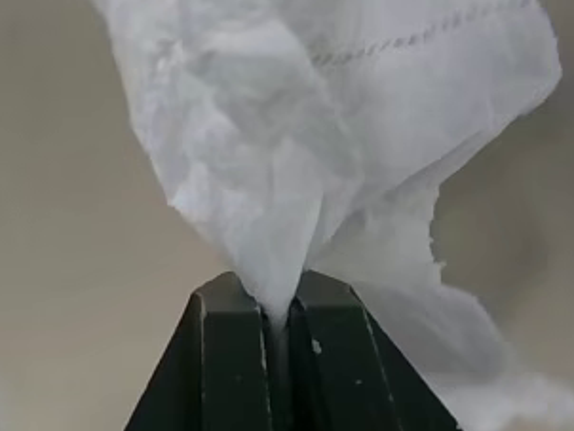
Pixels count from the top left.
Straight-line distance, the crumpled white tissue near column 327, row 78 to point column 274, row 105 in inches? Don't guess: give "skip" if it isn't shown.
0.4 inches
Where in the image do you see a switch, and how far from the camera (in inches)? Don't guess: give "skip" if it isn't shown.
skip
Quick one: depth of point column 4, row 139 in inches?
4.4 inches
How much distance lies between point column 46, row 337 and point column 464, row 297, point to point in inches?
2.5 inches
